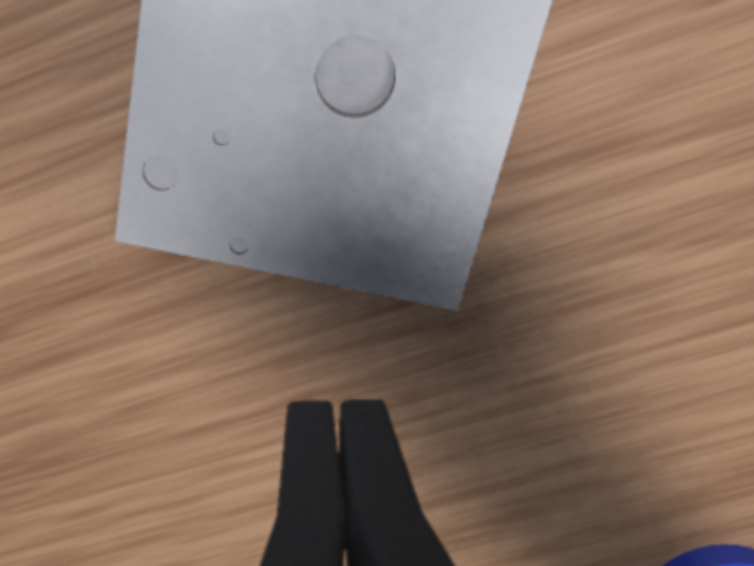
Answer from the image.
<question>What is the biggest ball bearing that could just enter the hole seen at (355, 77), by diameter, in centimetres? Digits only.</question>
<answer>3.7</answer>
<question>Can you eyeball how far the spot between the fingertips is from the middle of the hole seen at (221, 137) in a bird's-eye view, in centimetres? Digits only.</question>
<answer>5.8</answer>
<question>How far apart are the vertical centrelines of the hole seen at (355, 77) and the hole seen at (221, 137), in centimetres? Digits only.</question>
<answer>6.9</answer>
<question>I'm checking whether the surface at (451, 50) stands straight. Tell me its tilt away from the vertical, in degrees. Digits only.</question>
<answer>90</answer>
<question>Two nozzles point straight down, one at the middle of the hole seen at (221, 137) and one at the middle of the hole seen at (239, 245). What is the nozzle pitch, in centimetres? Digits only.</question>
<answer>5.5</answer>
